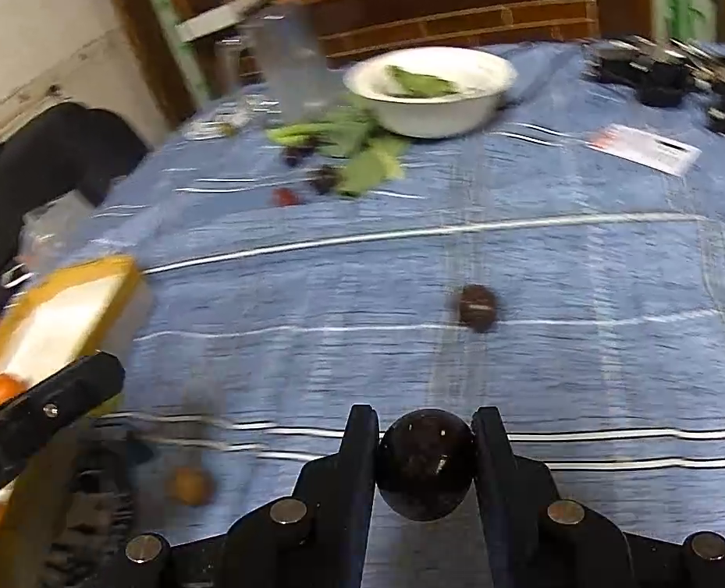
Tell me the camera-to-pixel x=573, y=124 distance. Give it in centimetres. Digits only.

38.3

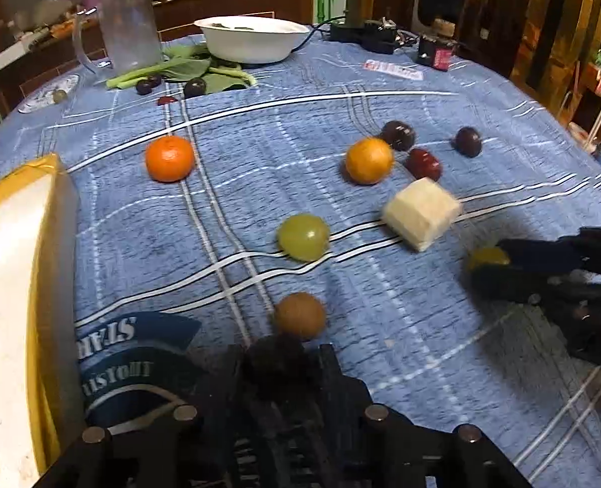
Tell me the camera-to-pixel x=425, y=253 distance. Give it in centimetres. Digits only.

17.0

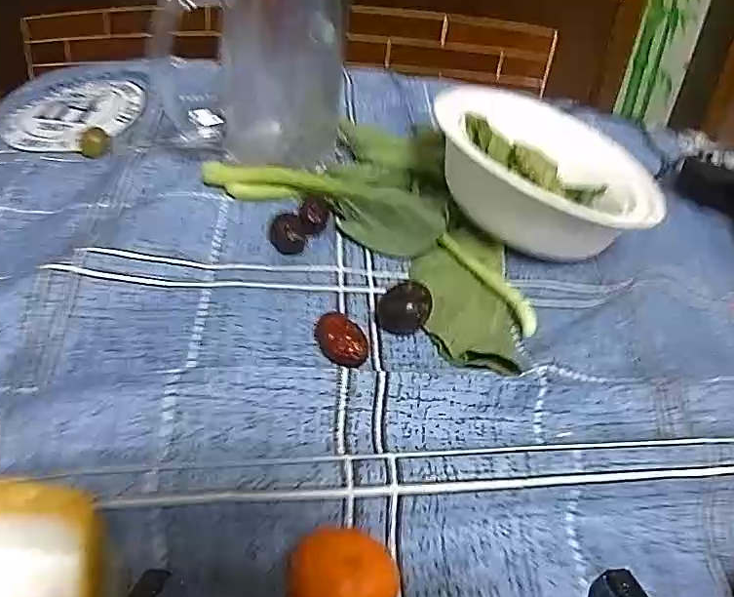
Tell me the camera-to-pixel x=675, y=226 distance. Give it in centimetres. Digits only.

41.3

